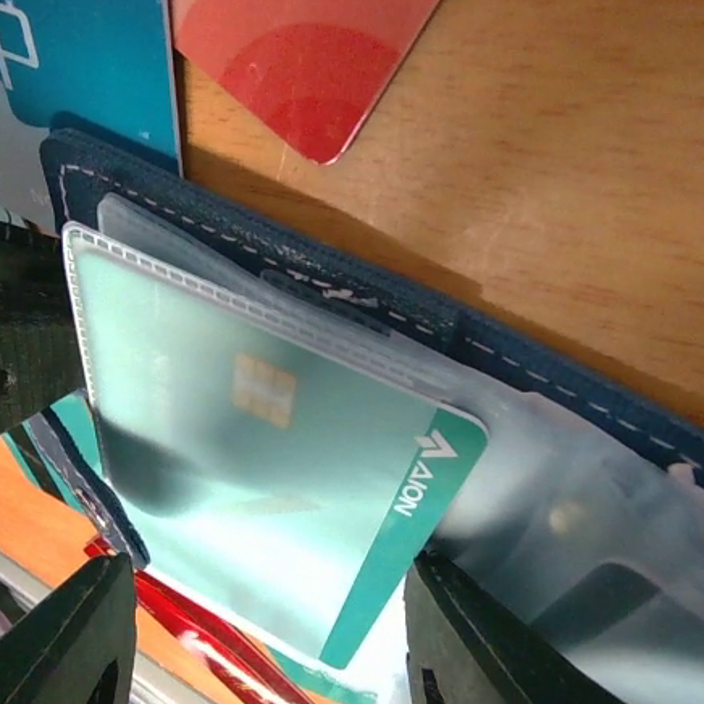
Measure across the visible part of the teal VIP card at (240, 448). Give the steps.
True span ≈ 5.7 cm
Opposite edges: (80, 349), (414, 556)
Span in pixels = √((414 - 80)² + (556 - 349)²) = 393 px
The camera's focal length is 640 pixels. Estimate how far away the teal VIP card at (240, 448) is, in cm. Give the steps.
Depth = focal length · true span / span in pixels = 640 · 5.7 / 393 = 9.3 cm
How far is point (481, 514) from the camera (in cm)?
7.8
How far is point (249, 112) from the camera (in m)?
0.067
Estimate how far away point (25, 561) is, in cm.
30.3
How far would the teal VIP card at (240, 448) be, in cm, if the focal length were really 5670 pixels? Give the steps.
Depth = focal length · true span / span in pixels = 5670 · 5.7 / 393 = 82.2 cm
